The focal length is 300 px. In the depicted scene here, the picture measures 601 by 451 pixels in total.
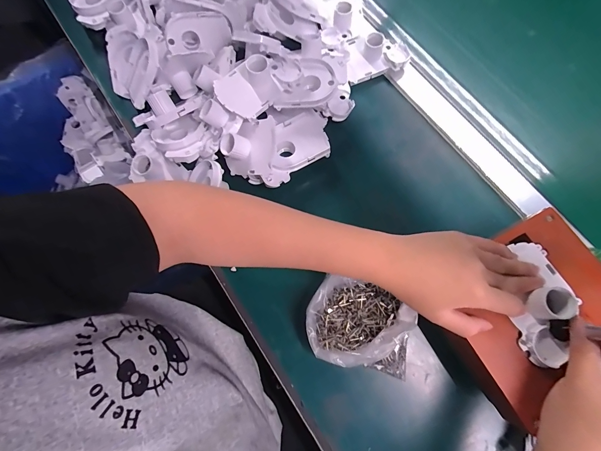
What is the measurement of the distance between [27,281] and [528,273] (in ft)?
1.25

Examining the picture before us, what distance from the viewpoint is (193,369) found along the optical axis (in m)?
0.27

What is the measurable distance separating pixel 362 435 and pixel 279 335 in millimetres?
136

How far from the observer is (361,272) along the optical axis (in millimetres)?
263

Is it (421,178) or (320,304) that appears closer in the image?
(320,304)

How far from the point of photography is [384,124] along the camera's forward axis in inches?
16.09

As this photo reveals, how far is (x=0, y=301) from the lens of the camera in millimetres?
168

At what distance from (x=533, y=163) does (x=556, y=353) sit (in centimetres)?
24.5

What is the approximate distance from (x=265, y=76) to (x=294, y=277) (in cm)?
23.8

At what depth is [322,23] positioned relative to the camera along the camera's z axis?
441 mm

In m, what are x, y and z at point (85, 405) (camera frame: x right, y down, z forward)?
(-0.138, 0.115, 0.193)

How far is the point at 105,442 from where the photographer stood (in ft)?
0.64

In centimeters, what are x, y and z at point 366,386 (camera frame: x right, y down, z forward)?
(7.5, 18.0, 33.5)

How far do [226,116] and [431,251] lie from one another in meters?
0.28

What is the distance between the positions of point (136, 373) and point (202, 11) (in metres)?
0.43

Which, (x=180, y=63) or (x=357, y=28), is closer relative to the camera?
(x=180, y=63)

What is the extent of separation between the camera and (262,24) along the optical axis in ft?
1.32

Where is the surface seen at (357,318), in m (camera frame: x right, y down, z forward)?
(0.062, 0.100, 0.322)

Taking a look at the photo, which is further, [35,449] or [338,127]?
[338,127]

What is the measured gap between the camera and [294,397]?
33.1 cm

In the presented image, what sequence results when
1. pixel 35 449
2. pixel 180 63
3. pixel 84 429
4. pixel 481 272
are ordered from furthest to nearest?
pixel 180 63 > pixel 481 272 > pixel 84 429 > pixel 35 449

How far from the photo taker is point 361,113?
1.328 ft

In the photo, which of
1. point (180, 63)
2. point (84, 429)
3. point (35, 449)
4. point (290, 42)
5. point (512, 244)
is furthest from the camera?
point (290, 42)
